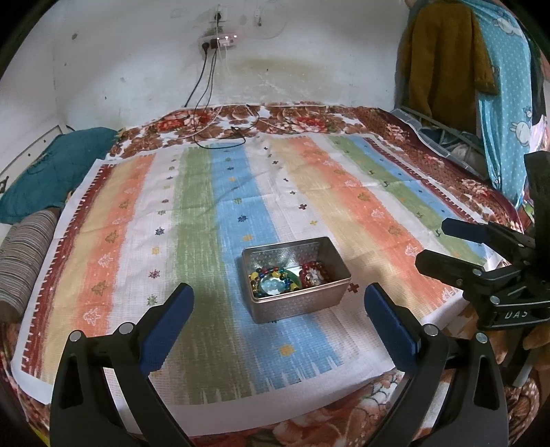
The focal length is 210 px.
Prompt: Tell me which of the striped cloth at (206, 213) and the jewelry-filled tin at (296, 279) is more distant from the lens.
Response: striped cloth

Prompt: Distance between the jewelry-filled tin at (296, 279) and the striped cloth at (206, 213) please
(in inches)
Response: 9.9

Prompt: Give the depth of the point at (243, 55) relative to the camera. (in inches)
Response: 30.5

Prompt: Give me the depth of the point at (436, 190). (in inches)
Response: 24.7

Prompt: How far off is the point at (399, 328) from whoever took this picture, in inches?
Response: 2.7

Prompt: depth from camera for the point at (406, 124)
(in inches)
Response: 40.7

Prompt: Range to the point at (365, 282), in inches?
Response: 13.3

